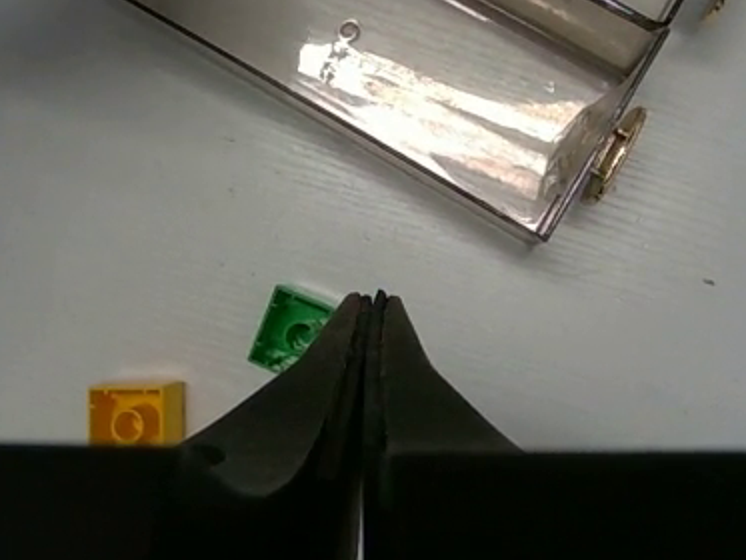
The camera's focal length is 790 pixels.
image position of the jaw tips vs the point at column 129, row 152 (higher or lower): Lower.
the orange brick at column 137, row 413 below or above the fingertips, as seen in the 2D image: Below.
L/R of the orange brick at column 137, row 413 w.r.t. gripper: Left.
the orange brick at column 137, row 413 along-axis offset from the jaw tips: 54 millimeters.
